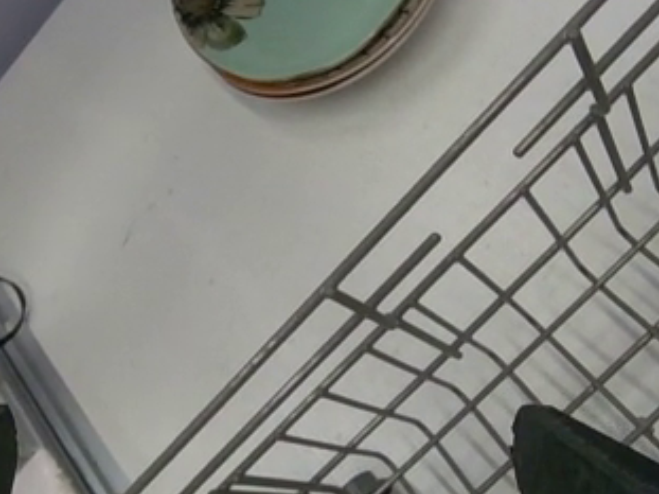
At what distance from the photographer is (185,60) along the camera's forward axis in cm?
69.0

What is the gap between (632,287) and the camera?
48.1 centimetres

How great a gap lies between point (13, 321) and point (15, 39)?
1.058 feet

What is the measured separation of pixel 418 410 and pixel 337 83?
0.757 ft

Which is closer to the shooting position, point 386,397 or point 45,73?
point 386,397

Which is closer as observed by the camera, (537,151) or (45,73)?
(537,151)

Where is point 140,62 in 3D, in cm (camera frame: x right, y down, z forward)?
(-16.2, -15.7, 71.4)

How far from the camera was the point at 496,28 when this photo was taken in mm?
571

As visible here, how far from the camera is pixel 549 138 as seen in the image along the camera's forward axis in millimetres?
531

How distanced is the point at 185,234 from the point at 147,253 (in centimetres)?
3.7

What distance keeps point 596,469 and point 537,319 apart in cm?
39.7

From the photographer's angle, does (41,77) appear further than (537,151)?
Yes

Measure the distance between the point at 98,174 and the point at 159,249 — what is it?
0.342 ft

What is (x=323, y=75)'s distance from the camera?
591mm

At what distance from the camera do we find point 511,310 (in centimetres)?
50.7

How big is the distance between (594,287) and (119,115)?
419 millimetres

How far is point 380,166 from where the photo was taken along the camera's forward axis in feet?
1.894

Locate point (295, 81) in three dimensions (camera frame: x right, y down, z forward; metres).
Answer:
(-0.025, -0.117, 0.599)

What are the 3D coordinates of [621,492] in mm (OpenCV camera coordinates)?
(36, 30, 104)

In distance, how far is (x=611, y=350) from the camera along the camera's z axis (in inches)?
18.62

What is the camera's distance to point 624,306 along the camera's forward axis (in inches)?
18.56
